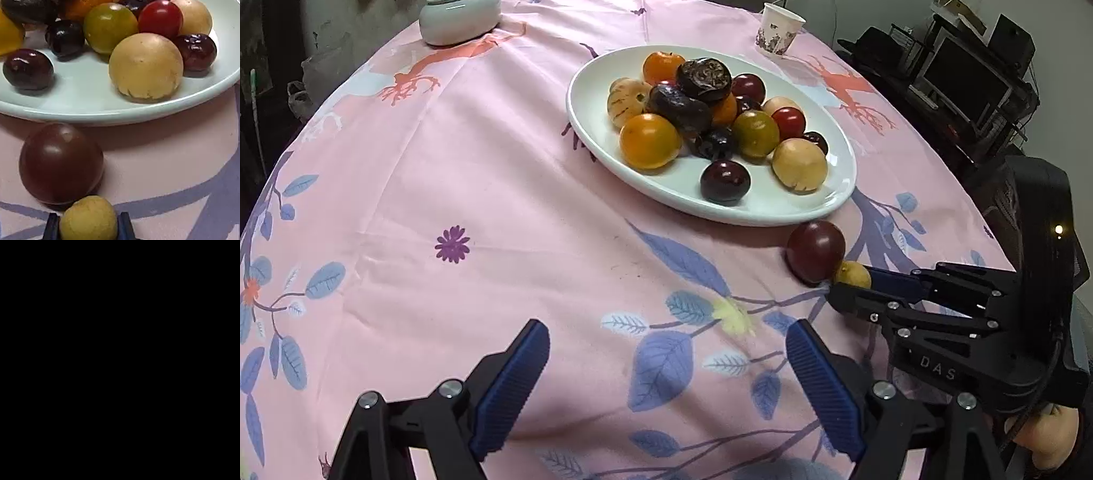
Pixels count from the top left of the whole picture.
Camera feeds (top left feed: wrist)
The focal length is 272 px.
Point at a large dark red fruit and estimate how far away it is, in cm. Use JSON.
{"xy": [62, 162], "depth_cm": 11.7}
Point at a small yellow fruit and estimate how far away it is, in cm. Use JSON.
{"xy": [88, 233], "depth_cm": 11.0}
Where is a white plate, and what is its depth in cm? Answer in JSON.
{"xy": [94, 116], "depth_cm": 12.6}
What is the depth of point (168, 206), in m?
0.133
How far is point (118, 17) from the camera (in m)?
0.166
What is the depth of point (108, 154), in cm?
15.3
